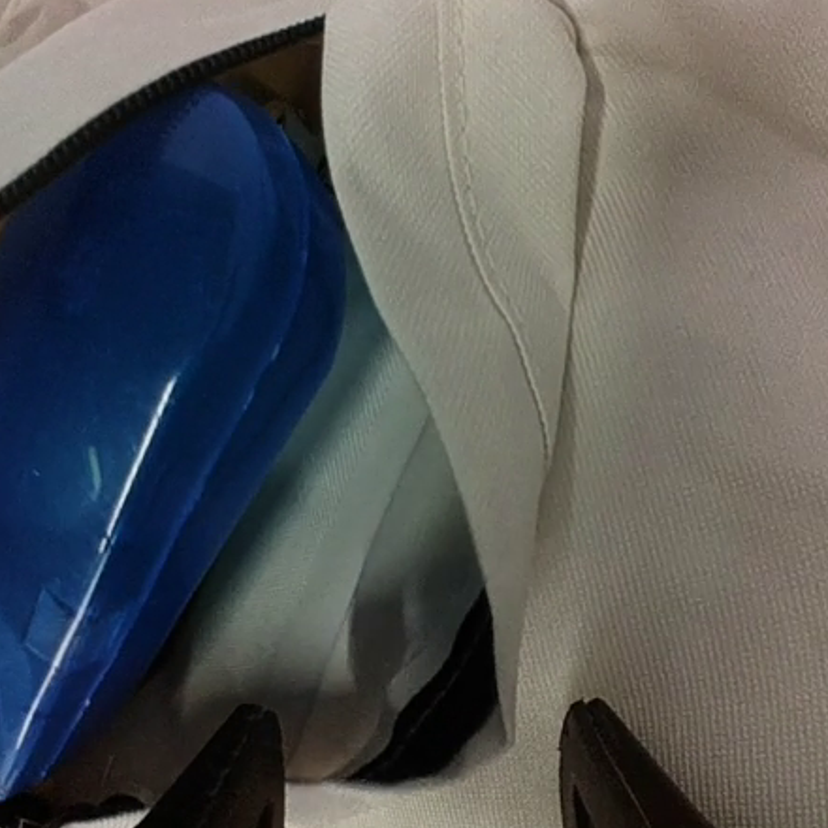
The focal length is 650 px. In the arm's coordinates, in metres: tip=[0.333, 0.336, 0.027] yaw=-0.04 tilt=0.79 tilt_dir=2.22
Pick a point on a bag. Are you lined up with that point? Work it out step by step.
Bag: pixel (691, 215)
Where the gripper would land, going straight down: (455, 721)
Gap right in the image: about 0.039 m
Gap up in the image: about 0.079 m
Image right, in the arm's axes = (cos(yaw), sin(yaw)) = (cos(-0.04), sin(-0.04)) = (0.999, -0.040)
Image up, in the arm's axes = (-sin(yaw), cos(yaw)) = (0.040, 0.999)
Move = gap right * image right + gap up * image up = 0.039 * (0.999, -0.040) + 0.079 * (0.040, 0.999) = (0.042, 0.077) m
New position = tip + move = (0.333, 0.336) + (0.042, 0.077) = (0.375, 0.413) m
Length of the move = sqrt(0.042^2 + 0.077^2) = 0.088 m
Lined up (within 0.02 m)? 0.088 >= 0.02, so no
